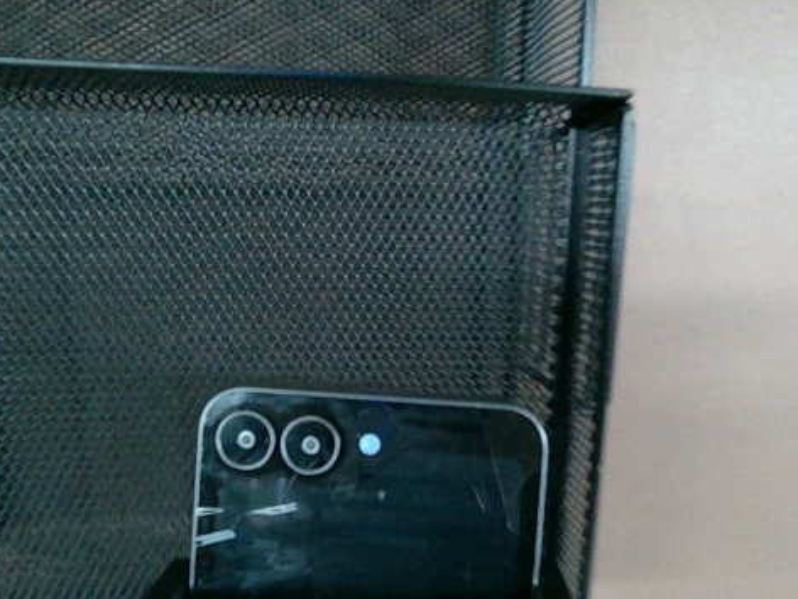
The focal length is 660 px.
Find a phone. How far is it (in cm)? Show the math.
Pixel: (366, 532)
Edge pixels: (192, 567), (533, 586)
Span in the image = √((533 − 192)² + (586 − 567)²) = 342 px
Actual span ≈ 7.4 cm
Depth = focal length × actual span ÷ span in the image = 660 × 7.4 ÷ 342 = 14.3 cm
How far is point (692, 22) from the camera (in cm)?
30.7
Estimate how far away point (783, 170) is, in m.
0.327
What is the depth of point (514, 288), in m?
0.318
